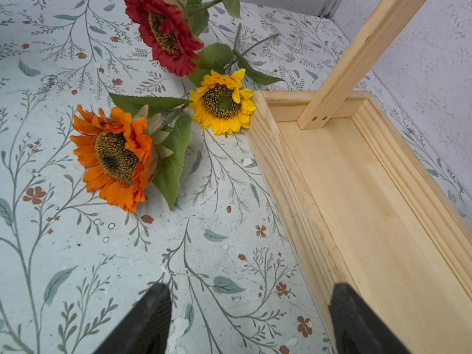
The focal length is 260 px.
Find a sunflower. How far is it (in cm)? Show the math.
Pixel: (221, 105)
Opposite edges: (189, 105), (250, 99)
Apparent size = √((250 − 189)² + (105 − 99)²) = 61 px
Physical size ≈ 7.8 cm
Depth = focal length × physical size / apparent size = 260 × 7.8 / 61 = 33.2 cm
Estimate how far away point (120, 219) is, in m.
0.244
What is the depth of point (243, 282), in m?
0.252
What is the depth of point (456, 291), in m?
0.336
